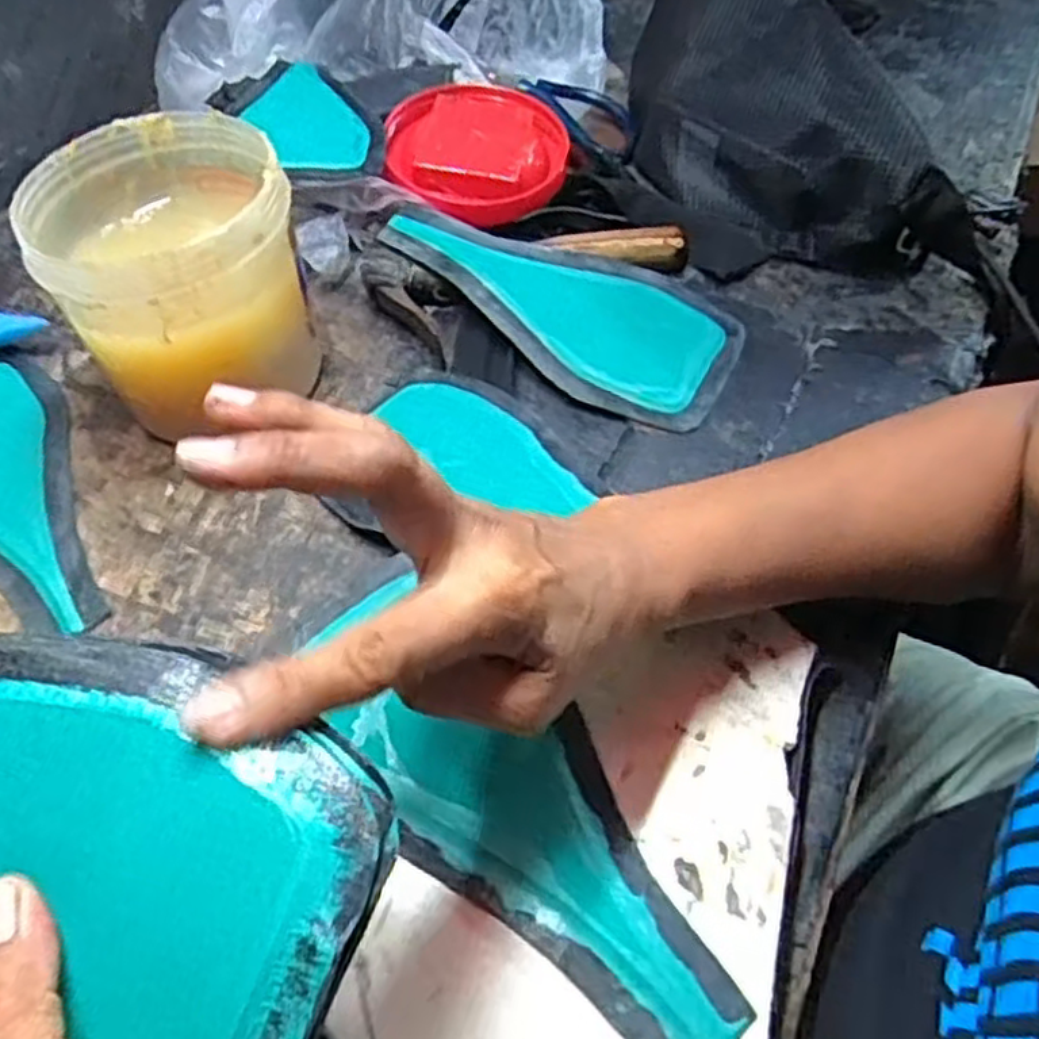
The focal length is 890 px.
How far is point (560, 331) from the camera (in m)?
0.50
